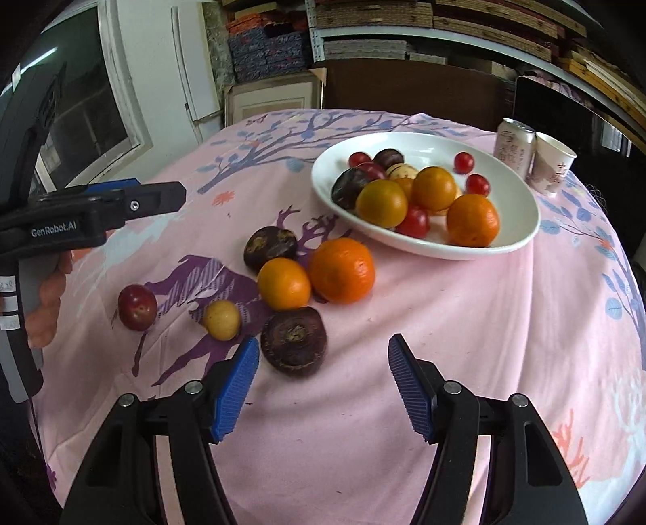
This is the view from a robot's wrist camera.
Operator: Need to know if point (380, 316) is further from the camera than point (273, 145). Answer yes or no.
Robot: no
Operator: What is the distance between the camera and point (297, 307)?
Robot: 16.5 centimetres
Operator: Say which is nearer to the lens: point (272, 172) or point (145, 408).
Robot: point (145, 408)
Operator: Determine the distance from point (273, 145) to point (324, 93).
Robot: 85.6 centimetres
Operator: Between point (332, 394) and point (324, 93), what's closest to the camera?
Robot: point (332, 394)
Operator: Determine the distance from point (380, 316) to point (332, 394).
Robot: 6.3 centimetres
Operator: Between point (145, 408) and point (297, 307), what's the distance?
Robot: 11.6 centimetres
